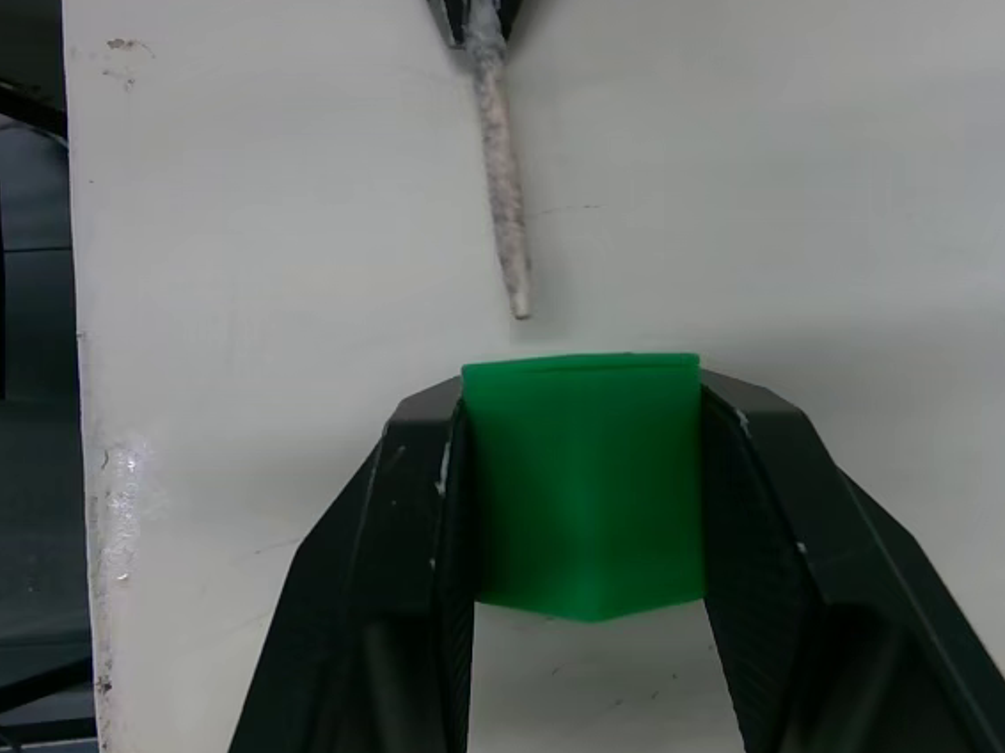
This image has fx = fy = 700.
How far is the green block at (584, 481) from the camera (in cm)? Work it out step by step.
True size ~ 2.9 cm
Edges: (580, 355), (590, 620)
Apparent size = sqrt((590 - 580)**2 + (620 - 355)**2) = 265 px
Distance from the camera = focal length * true size / apparent size = 700 * 2.9 / 265 = 7.7 cm
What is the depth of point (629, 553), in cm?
7.7
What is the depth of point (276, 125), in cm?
11.0
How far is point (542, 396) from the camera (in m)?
0.079
